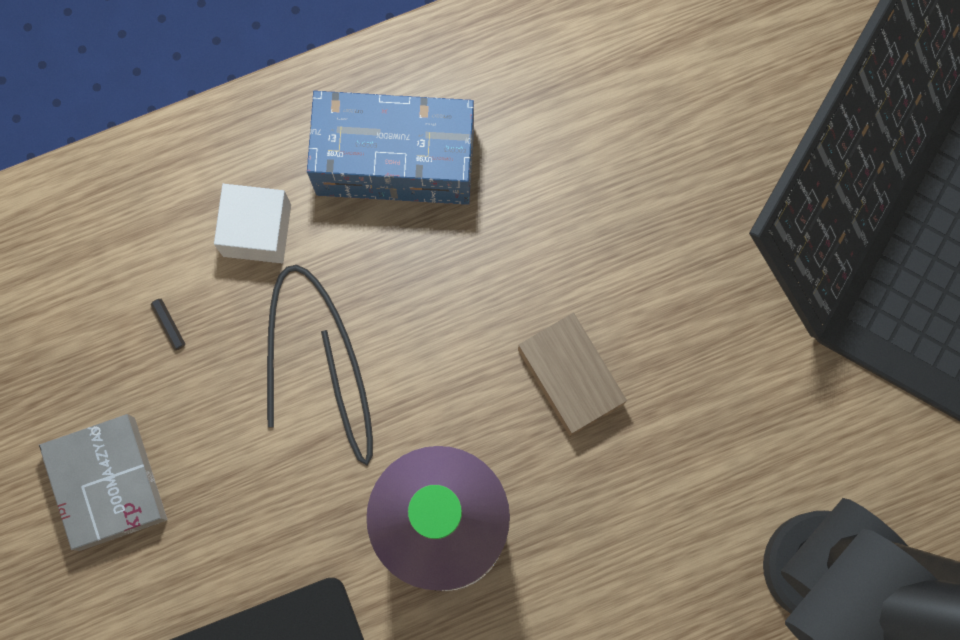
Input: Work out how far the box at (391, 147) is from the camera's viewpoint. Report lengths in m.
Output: 1.2 metres
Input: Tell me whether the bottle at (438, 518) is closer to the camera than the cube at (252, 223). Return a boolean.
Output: true
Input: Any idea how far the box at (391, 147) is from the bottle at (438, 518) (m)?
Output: 0.4 metres
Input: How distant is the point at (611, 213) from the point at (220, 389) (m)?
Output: 0.3 metres
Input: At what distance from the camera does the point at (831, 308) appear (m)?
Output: 1.2 metres
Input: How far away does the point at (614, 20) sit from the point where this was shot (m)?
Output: 1.3 metres
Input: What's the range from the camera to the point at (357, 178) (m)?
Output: 1.2 metres
